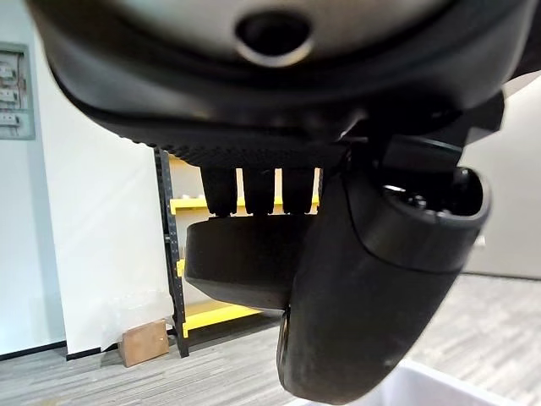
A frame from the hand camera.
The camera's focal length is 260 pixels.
1. For this image, is the camera closer to the surface at (344, 165) or not, when compared with the surface at (245, 283)? Reply YES or NO.
YES
2. For this image, is the camera closer to the surface at (231, 282) or not, when compared with the surface at (377, 299)? Reply YES or NO.
NO
3. For this image, is the camera closer to the surface at (325, 325) or not, when compared with the surface at (189, 235)? Reply YES or NO.
YES
4. Along the viewing direction, how far away is the surface at (374, 234)? A rough figure will do.
That's 0.06 meters.
5. Work out how far the surface at (374, 234) is from the surface at (344, 165). A rough figure will do.
The distance is about 0.02 meters.
